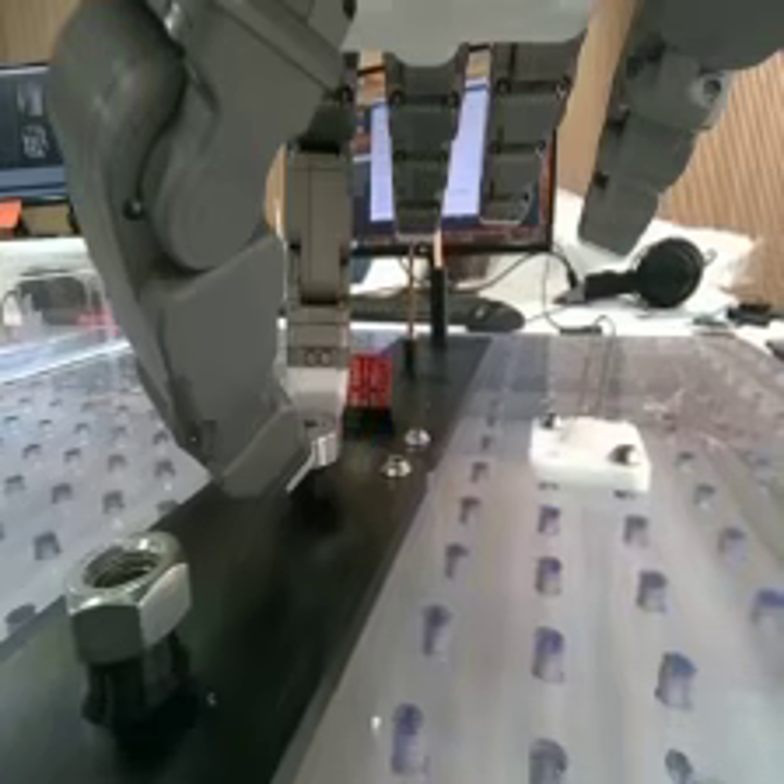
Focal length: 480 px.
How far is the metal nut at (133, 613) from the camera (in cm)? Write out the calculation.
Physical size: about 2.0 cm
Edges: (117, 543), (142, 653)
Size in pixels = sqrt((142 - 117)^2 + (653 - 543)^2) = 113 px
Depth = focal length * physical size / size in pixels = 480 * 2.0 / 113 = 8.5 cm
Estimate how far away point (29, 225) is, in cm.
154.4
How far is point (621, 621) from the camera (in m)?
0.106
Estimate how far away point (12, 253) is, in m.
1.246
